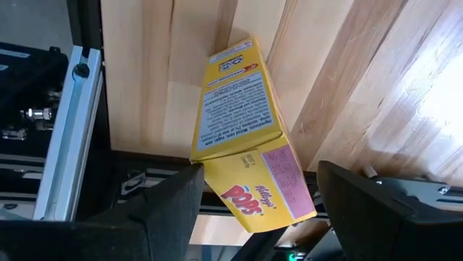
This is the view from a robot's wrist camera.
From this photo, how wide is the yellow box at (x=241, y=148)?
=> 4.4 cm
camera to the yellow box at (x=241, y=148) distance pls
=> That's 10.1 cm.
